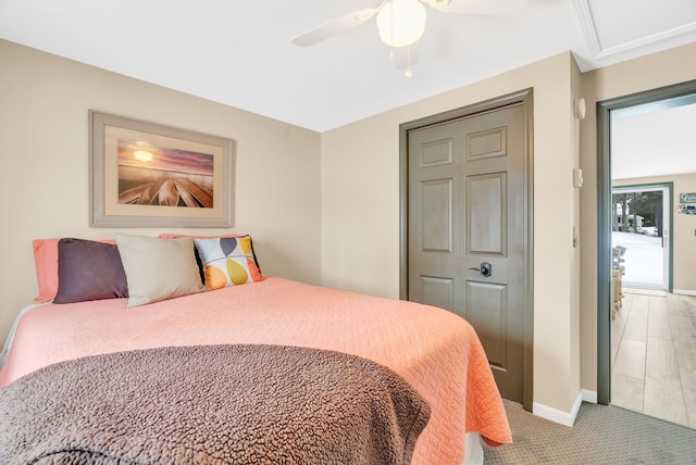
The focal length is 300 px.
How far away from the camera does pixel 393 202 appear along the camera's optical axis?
283 cm

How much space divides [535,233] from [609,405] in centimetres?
128

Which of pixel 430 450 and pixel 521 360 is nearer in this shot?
pixel 430 450

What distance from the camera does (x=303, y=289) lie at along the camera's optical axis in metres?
2.07

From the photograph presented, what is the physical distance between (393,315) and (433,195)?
4.70 ft

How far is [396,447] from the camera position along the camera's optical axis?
811mm

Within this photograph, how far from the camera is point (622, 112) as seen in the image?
202 cm

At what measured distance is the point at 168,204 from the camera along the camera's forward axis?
2.37m

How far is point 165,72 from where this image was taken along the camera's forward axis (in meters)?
2.15

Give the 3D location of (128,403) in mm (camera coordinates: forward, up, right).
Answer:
(642, -360, -461)

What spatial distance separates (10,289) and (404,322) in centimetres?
227

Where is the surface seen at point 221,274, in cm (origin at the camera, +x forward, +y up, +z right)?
(211, -29, -87)

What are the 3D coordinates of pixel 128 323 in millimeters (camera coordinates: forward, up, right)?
(1328, -395, -954)

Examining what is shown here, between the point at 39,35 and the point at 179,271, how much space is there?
1.55 m

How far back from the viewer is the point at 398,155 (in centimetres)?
277

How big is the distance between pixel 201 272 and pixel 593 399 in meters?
2.82

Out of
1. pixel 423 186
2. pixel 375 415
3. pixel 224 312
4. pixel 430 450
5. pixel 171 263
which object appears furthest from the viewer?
pixel 423 186

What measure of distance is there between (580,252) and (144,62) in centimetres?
320

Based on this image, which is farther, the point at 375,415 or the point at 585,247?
the point at 585,247

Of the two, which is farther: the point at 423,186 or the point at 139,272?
the point at 423,186

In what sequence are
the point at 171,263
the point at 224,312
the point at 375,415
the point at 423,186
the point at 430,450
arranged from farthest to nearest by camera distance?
the point at 423,186, the point at 171,263, the point at 224,312, the point at 430,450, the point at 375,415

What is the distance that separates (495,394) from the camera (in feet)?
4.55

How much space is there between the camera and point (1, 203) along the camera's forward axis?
5.72ft
